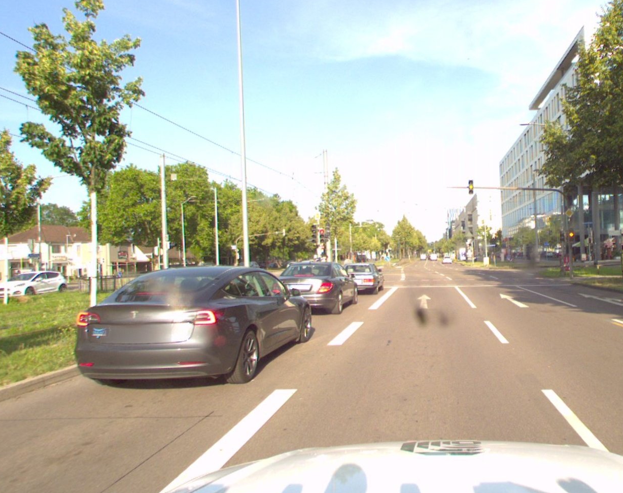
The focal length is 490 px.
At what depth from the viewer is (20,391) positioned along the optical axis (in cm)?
659

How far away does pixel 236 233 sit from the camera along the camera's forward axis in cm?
8195

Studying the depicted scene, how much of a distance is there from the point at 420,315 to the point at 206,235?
213 ft

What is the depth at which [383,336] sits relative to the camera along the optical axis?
9.44 metres

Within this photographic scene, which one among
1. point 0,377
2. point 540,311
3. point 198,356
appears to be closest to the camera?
point 198,356

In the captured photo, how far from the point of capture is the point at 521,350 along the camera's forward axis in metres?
7.30

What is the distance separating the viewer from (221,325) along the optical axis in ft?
19.5

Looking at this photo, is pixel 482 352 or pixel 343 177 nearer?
pixel 482 352

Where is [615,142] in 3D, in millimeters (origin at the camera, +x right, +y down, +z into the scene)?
(11540, -3934, 16604)

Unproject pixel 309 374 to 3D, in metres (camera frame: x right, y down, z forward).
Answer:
(0.05, 1.66, 6.67)

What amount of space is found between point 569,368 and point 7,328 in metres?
12.9

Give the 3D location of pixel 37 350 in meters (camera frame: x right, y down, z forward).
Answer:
(-4.18, 1.66, 9.27)

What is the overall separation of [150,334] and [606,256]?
213 feet

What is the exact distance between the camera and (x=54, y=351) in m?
8.80

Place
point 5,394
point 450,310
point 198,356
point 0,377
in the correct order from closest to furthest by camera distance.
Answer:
1. point 198,356
2. point 5,394
3. point 0,377
4. point 450,310

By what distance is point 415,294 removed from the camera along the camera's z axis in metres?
19.3

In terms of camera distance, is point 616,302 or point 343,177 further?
point 343,177

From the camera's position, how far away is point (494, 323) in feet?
34.0

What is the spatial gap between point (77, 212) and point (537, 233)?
5933 centimetres

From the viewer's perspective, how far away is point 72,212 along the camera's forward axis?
7282 cm

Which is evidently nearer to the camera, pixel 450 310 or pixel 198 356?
pixel 198 356

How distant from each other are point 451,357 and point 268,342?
2.68 metres

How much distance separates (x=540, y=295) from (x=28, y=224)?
20.1 m
